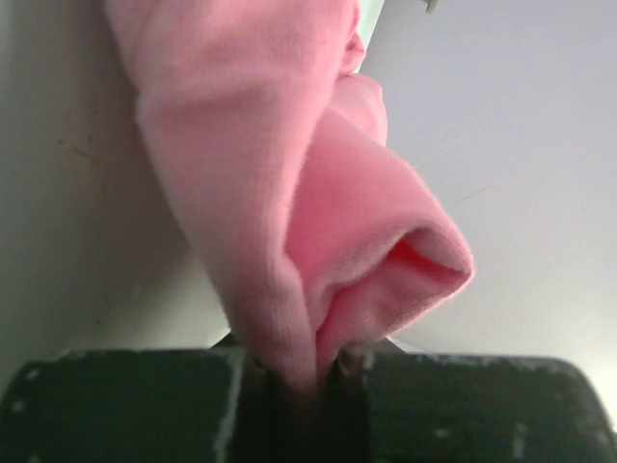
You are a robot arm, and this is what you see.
Compute the depth of the point at (362, 301) in camera coordinates. Measure in centimeters.
8.6 centimetres.
I want the depth gap: how far behind the point at (80, 279) is the point at (496, 205) in centimeters?
62.4 centimetres.
please estimate depth for the point at (179, 334)
Measure in centimeters.
16.9 centimetres.
Work out how far the point at (180, 18) is from the point at (80, 279). Measure in centimeters.
5.4 centimetres.
Report the depth value at the point at (248, 316). Measure in centimeters.
7.2 centimetres.
